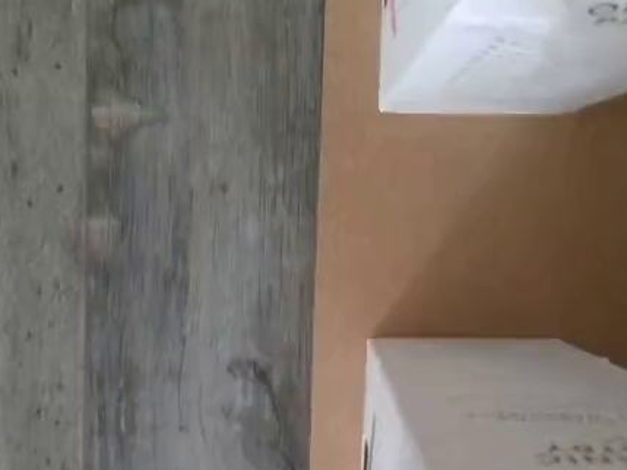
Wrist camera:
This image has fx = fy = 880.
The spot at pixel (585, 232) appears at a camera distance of 292mm.
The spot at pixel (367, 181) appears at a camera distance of 293mm.
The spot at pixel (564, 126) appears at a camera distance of 291mm.
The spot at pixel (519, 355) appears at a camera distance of 245mm.
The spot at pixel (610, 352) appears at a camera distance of 294mm.
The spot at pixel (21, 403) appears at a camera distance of 362mm.
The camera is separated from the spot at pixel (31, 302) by 361mm.
